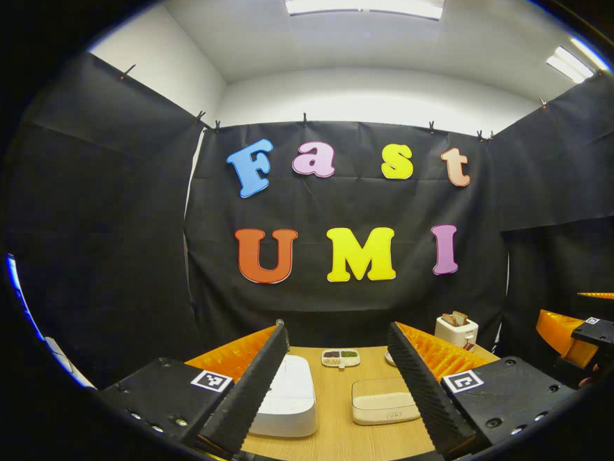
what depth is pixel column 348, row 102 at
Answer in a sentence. The camera sees pixel column 348, row 102 at a depth of 1.488 m.
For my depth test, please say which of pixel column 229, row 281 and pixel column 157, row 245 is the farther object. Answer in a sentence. Comparing how far pixel column 229, row 281 and pixel column 157, row 245 are from the camera, the farther is pixel column 229, row 281.
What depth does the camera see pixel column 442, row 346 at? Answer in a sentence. Measured from the camera, pixel column 442, row 346 is 0.094 m away.
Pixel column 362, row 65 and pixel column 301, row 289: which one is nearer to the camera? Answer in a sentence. Of pixel column 362, row 65 and pixel column 301, row 289, the shallower in depth is pixel column 301, row 289.
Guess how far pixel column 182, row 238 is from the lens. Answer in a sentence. Pixel column 182, row 238 lies at roughly 1.043 m from the camera.
